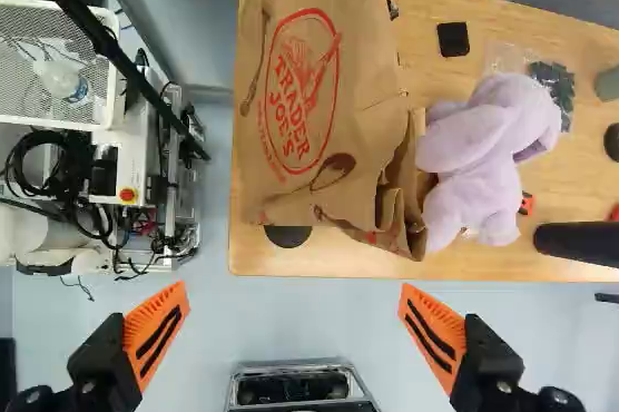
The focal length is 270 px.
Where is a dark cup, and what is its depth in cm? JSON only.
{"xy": [598, 243], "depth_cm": 46.0}
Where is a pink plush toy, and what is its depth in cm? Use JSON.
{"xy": [474, 143], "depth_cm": 40.6}
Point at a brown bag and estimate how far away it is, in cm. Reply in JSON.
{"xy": [325, 146], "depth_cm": 29.1}
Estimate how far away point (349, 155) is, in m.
0.26
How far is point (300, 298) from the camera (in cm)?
124.0
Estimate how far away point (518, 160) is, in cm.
47.9
